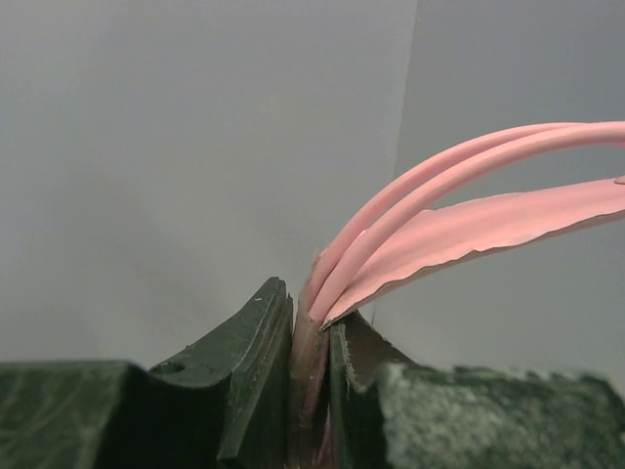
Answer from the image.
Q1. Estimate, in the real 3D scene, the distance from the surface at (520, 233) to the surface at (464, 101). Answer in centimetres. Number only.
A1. 50.5

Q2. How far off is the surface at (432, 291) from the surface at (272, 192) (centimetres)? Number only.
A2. 38.2

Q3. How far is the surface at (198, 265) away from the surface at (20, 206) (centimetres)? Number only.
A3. 19.5

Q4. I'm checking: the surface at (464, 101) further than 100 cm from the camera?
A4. No

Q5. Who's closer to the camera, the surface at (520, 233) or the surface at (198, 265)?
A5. surface at (520, 233)

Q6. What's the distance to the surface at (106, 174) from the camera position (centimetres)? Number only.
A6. 37.0

